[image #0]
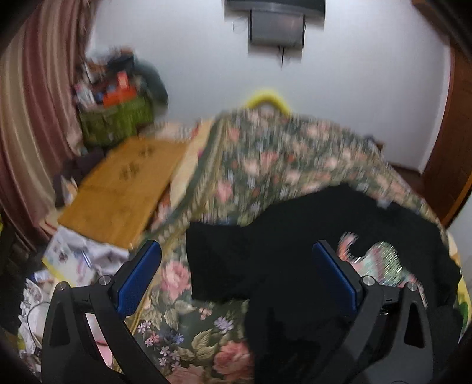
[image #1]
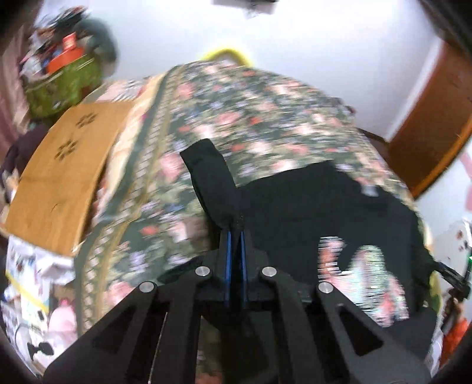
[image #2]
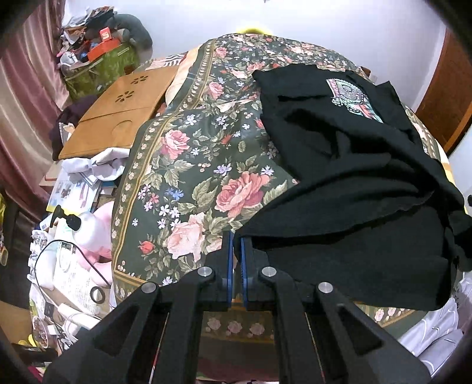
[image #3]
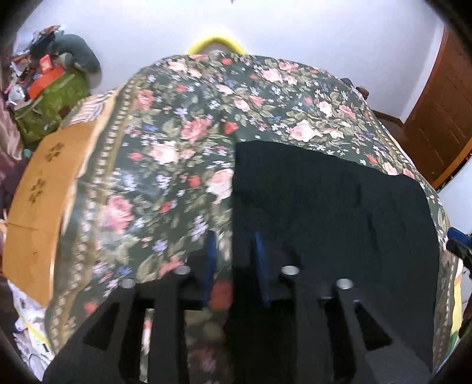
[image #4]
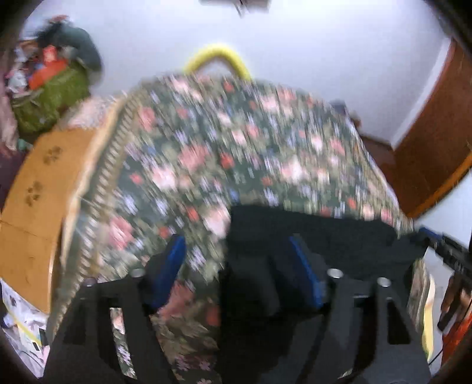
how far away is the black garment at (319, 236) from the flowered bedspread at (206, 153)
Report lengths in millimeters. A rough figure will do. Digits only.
269

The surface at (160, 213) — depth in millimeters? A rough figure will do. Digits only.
306

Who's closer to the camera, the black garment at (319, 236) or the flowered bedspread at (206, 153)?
black garment

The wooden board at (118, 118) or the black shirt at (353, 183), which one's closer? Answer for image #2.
black shirt

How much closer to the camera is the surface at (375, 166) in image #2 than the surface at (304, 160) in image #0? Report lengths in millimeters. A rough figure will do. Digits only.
425

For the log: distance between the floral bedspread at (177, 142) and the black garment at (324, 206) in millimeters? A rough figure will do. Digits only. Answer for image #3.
289

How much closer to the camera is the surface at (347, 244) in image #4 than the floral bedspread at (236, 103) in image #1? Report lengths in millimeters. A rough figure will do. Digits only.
282

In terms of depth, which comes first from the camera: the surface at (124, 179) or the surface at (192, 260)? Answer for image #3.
surface at (192, 260)

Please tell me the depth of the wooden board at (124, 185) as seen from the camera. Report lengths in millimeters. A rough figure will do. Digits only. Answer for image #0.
477

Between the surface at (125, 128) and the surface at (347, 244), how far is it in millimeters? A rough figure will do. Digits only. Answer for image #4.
479

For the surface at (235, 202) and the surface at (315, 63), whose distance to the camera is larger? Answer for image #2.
surface at (315, 63)

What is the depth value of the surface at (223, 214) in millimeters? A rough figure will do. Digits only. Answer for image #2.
184

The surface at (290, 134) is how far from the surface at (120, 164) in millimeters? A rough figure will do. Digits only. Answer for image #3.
302

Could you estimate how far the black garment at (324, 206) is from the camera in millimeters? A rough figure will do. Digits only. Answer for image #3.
134

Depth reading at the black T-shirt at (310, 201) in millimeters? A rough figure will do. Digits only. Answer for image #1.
234

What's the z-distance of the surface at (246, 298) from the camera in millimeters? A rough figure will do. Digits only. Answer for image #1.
64

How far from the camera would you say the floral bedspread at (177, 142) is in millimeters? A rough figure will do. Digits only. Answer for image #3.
328

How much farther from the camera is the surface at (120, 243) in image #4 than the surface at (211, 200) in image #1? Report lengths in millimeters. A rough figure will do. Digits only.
104

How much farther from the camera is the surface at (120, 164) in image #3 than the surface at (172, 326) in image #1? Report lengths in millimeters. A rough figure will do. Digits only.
224

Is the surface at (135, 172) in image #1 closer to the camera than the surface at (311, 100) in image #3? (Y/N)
Y

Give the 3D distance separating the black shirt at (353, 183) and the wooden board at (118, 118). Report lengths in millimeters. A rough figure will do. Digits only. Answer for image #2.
566

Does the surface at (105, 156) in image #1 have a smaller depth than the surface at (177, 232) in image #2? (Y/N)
N

